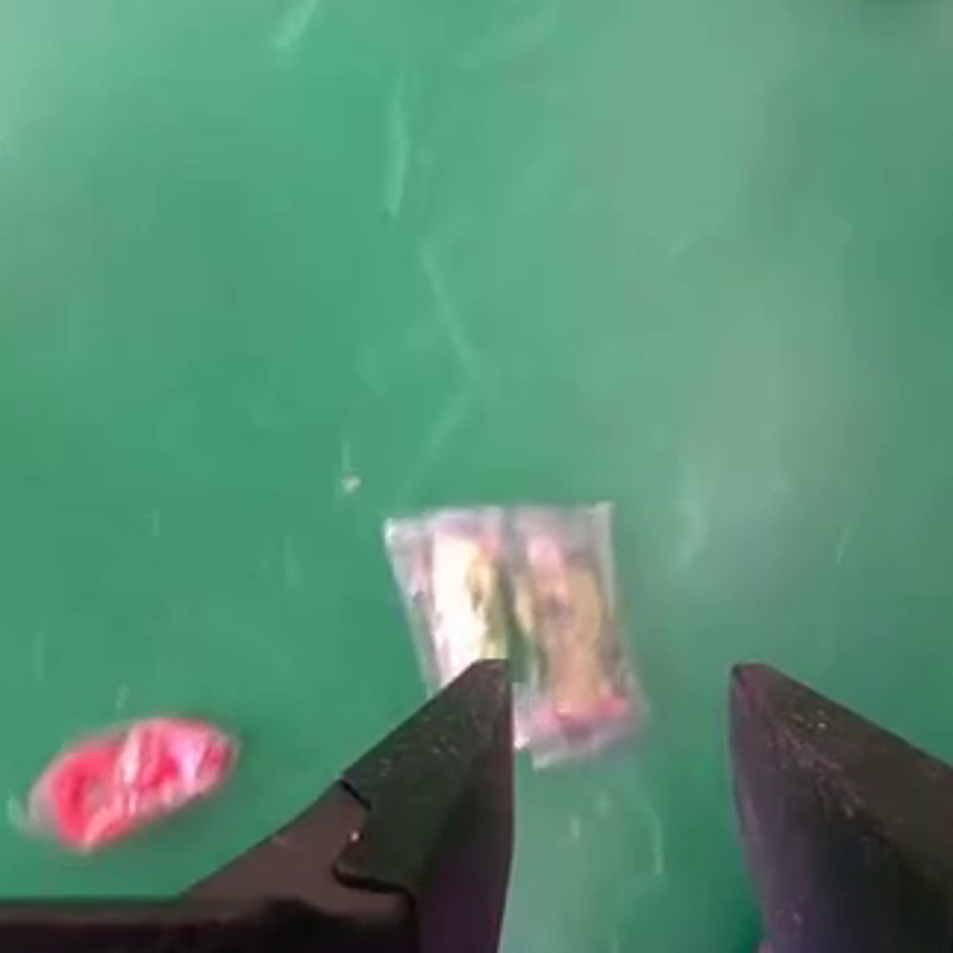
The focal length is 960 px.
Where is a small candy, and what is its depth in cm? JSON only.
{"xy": [139, 769], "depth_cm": 27.6}
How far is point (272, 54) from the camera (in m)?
0.292
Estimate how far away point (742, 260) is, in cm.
29.1
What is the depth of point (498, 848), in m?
0.095
